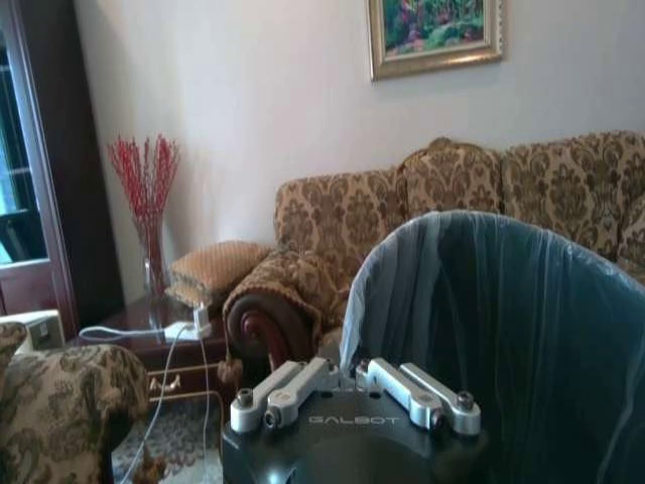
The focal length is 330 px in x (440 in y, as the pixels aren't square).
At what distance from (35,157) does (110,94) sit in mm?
550

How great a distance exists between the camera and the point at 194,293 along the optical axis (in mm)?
1667

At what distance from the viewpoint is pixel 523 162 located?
5.852ft

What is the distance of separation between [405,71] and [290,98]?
721 millimetres

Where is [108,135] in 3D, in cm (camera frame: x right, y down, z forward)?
(-142.6, -52.4, 211.0)

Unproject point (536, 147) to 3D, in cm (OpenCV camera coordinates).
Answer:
(115.5, -39.6, 180.1)

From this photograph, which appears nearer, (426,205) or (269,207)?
(426,205)

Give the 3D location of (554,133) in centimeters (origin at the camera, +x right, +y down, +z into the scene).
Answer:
(141.3, -51.1, 202.6)

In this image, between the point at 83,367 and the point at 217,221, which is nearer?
the point at 83,367

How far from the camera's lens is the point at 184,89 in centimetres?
206.9

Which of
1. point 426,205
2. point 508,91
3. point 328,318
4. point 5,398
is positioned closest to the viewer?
point 5,398

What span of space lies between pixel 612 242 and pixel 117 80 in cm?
296.8

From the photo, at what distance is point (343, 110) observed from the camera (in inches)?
80.99

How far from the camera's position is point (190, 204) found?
84.31 inches

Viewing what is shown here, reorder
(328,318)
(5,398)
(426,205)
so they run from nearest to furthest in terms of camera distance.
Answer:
1. (5,398)
2. (328,318)
3. (426,205)

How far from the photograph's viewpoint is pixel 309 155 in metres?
2.089

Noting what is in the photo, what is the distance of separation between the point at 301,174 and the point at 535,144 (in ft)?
4.454

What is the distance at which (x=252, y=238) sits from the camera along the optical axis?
2.147 metres

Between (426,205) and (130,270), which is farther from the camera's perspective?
(130,270)

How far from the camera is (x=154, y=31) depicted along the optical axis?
6.683 feet

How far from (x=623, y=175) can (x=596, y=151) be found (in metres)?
0.161

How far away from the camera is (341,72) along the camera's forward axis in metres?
2.034

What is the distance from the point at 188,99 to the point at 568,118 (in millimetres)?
2379
